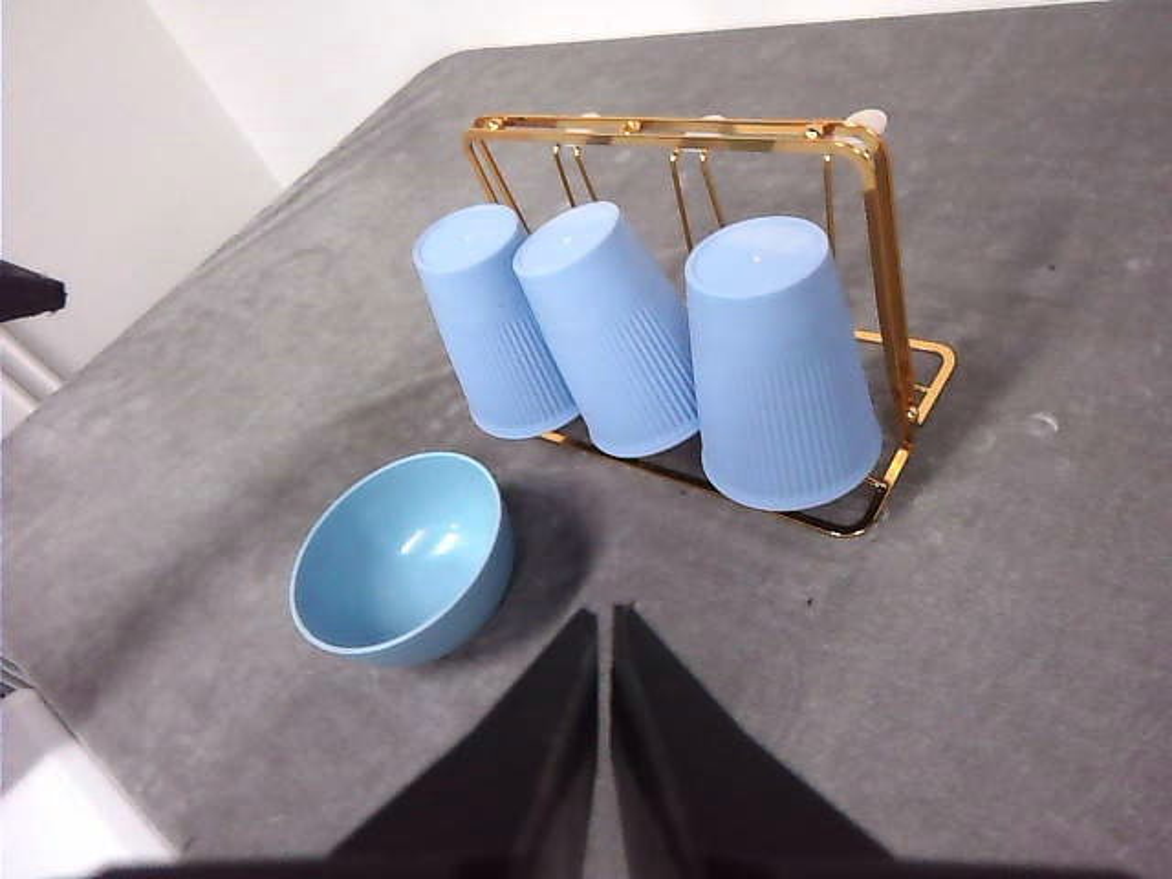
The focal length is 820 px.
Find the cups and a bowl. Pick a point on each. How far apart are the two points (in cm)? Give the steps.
Cups: pixel (779, 365), depth ≈ 31.9 cm
Bowl: pixel (400, 555), depth ≈ 47.1 cm
Difference in the image plane ≈ 20.7 cm
Depth difference = 47.1 - 31.9 = 15.2 cm
Straight-line distance = √(difference in the image plane² + depth difference²) = √(20.7² + 15.2²) = 25.7 cm
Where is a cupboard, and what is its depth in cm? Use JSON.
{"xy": [876, 275], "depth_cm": 34.4}
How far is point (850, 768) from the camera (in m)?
0.326
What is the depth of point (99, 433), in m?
0.740
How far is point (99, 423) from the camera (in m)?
0.753
